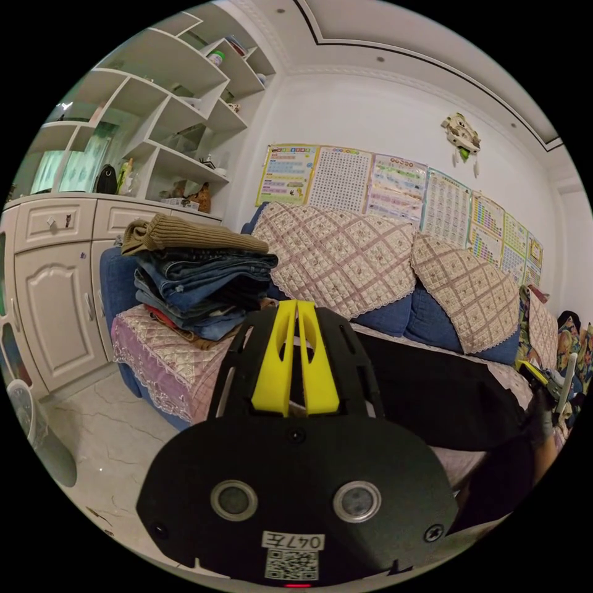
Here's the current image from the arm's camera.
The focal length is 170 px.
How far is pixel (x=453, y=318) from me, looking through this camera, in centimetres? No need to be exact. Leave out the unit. 72
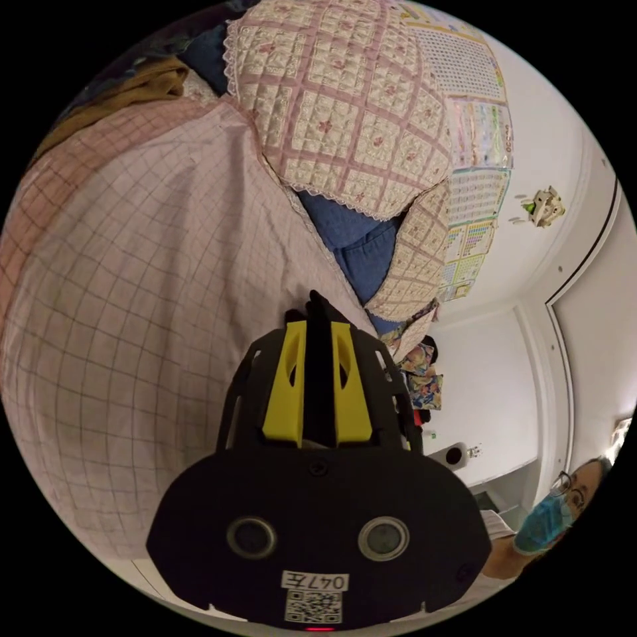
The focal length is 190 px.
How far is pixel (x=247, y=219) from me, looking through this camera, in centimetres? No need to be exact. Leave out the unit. 25
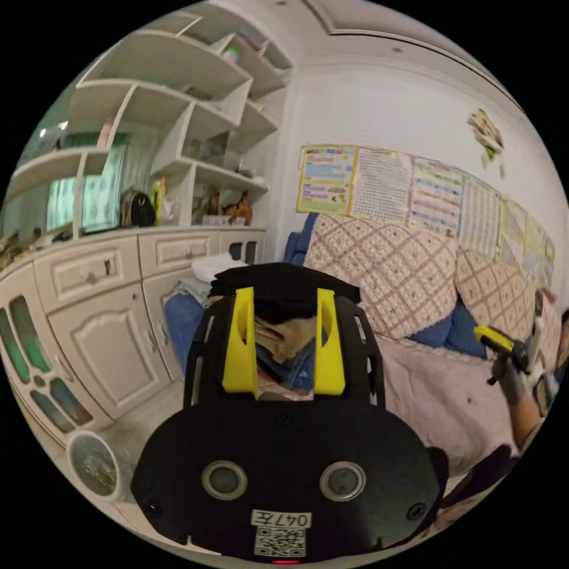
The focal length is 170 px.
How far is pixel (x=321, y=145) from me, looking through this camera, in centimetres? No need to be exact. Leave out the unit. 123
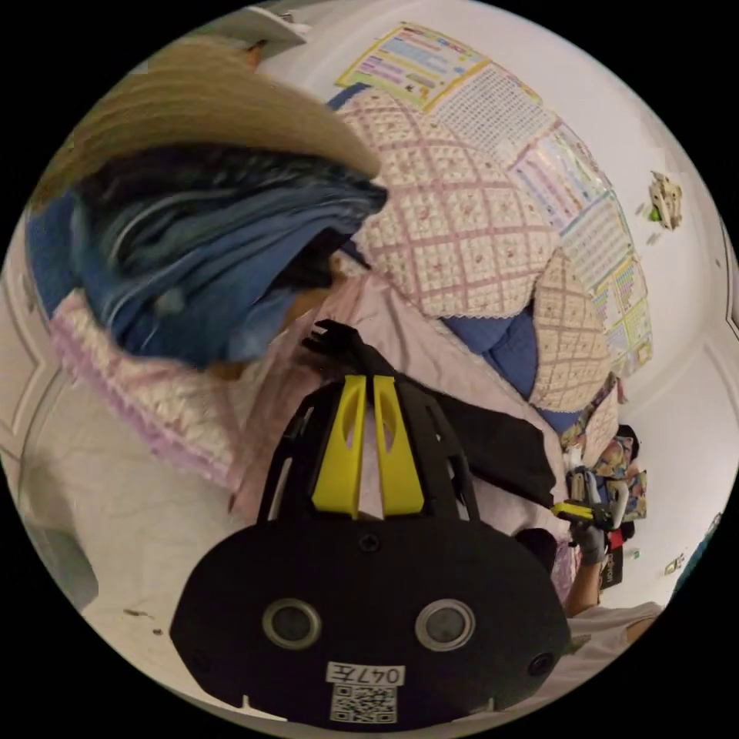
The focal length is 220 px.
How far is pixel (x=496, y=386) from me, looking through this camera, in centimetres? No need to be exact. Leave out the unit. 89
